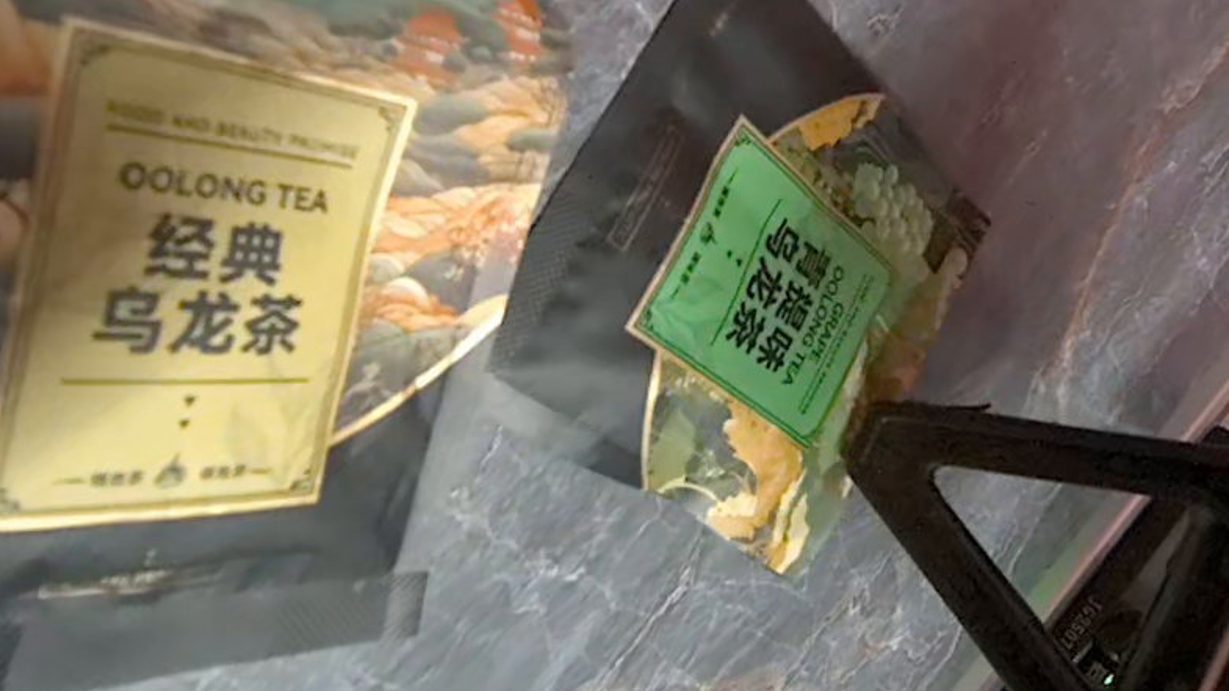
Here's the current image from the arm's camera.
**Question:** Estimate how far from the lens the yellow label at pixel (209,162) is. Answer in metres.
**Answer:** Looks like 0.117 metres.

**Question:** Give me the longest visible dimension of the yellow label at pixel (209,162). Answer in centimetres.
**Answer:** around 5.0 centimetres

